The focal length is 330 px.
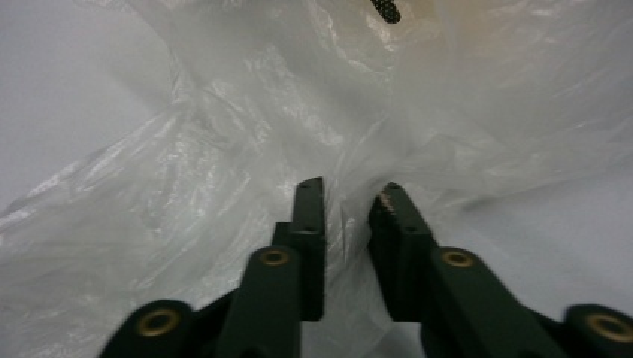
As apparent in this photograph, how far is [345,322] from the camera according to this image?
0.083 metres

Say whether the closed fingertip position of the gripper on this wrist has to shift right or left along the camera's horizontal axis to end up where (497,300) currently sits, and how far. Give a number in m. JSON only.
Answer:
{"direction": "right", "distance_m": 0.023}

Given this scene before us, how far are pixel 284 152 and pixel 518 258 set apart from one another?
0.080 m

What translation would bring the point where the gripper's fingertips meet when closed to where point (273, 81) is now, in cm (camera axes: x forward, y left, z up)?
(1.5, 2.5, 4.7)

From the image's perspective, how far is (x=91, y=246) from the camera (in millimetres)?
92

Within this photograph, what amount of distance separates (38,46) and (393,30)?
159 mm

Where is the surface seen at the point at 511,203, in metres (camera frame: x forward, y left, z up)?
(0.097, -0.059, -0.007)

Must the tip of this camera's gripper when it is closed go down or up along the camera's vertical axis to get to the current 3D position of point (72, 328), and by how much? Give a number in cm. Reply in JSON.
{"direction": "down", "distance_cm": 2.9}

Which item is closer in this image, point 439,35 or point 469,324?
point 469,324

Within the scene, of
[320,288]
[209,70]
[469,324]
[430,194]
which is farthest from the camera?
[209,70]

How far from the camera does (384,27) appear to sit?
14.2 cm

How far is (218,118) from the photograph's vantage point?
0.117 m

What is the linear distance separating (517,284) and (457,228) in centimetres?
2.1

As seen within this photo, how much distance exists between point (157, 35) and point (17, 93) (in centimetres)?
6.2

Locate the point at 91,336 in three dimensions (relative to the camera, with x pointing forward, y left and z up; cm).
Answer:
(8.0, 5.6, -3.9)

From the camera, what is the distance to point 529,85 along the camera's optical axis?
5.11 inches

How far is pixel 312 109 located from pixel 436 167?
0.158 ft

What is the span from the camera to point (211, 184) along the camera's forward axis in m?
0.104

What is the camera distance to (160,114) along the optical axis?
0.387ft

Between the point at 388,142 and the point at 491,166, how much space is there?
0.034 meters

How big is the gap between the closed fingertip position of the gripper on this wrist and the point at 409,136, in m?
0.034

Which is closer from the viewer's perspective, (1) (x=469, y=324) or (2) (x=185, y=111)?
(1) (x=469, y=324)

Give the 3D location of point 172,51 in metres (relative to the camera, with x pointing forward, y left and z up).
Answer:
(0.137, 0.061, 0.054)

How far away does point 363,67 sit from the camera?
0.130 metres

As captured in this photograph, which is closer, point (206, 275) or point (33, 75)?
point (206, 275)

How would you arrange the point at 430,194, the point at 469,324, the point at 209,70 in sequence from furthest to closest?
the point at 209,70, the point at 430,194, the point at 469,324

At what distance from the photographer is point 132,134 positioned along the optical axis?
0.112 metres
